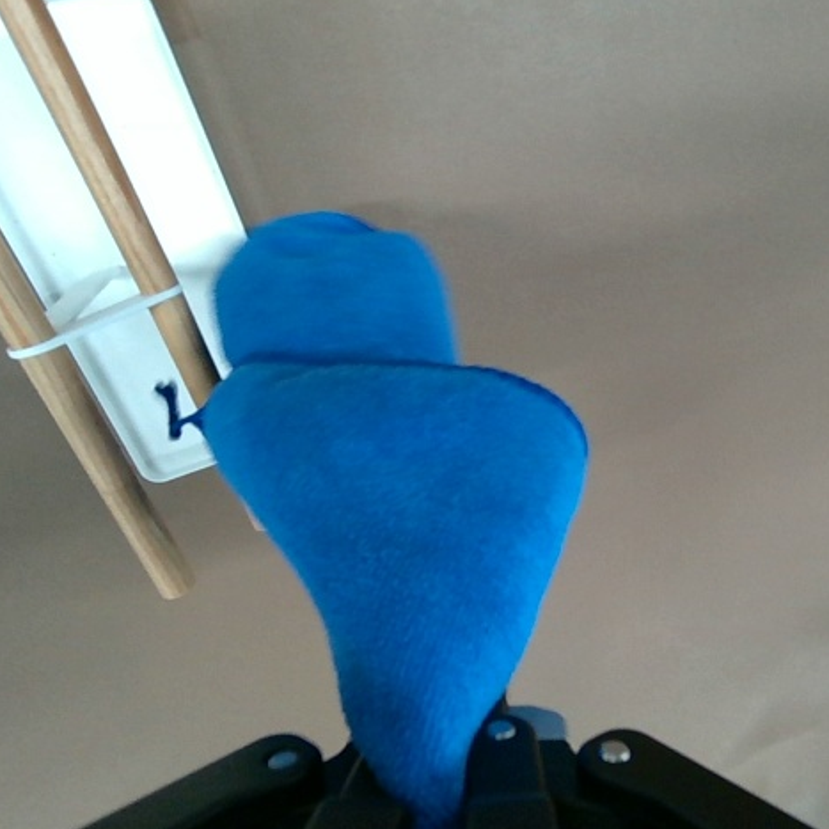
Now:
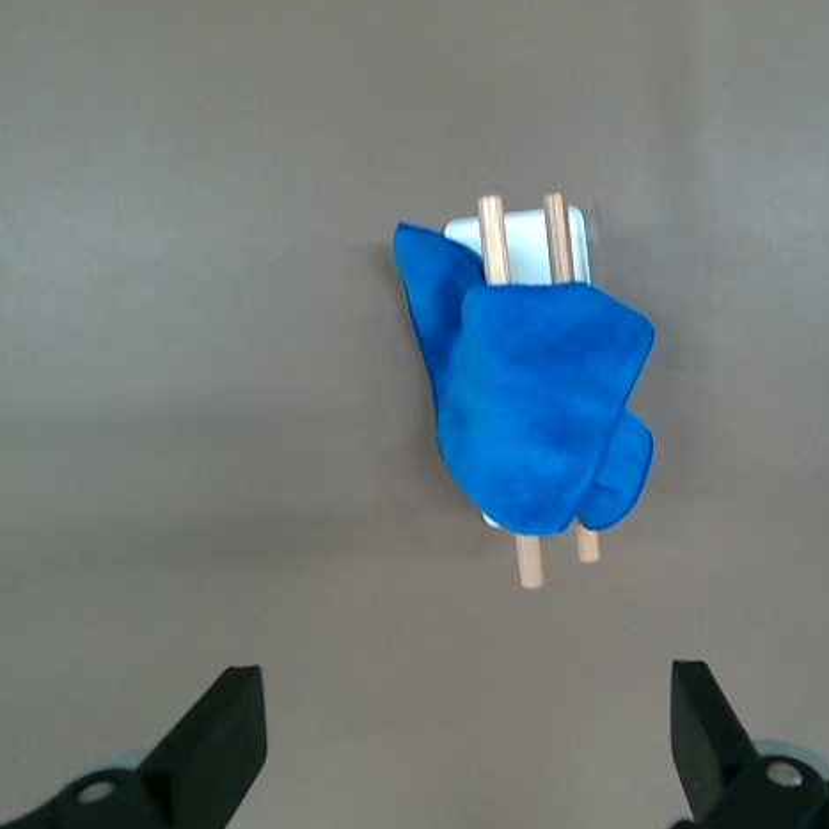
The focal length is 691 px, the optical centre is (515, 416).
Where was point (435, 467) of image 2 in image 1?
[47, 422]
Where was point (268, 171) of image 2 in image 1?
out of view
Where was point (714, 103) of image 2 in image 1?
out of view
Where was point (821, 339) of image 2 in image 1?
[552, 150]
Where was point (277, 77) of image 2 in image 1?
out of view
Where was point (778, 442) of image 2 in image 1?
[520, 297]
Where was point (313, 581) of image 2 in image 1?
out of view
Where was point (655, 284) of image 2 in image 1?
[303, 99]
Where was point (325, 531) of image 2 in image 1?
out of view
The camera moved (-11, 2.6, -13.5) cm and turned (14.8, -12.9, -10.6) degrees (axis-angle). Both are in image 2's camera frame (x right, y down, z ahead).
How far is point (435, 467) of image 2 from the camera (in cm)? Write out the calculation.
Match in image 1: (47, 422)
Lens distortion: small
Corrected for the turn = (47, 422) rotated by (-14.8, 12.9, 10.6) degrees = (231, 527)
Parallax in x = 231 - 435 = -204 px
Pixels from centre = 231 - 515 = -284 px
Depth = (focal length * move right - pixels from centre * move ahead) / parallax = (691 * (-11) - (-284) * (-13.5)) / (-204) = (-7601 - 3834) / (-204) = -11435 / (-204) = 56.1 cm
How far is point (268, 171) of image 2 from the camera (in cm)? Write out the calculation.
Match in image 1: out of view, so can't triangulate
Estimated depth: about 50.8 cm
